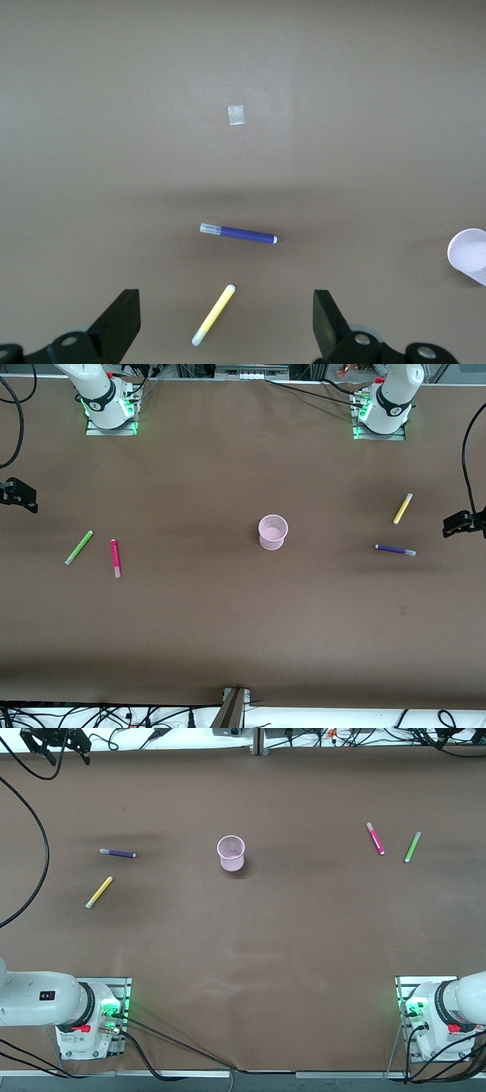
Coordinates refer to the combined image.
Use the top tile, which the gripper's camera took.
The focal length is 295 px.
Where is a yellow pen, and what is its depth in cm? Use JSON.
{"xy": [213, 314], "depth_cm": 52.7}
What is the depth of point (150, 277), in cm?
52.9
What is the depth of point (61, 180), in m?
0.50
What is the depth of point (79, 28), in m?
0.46
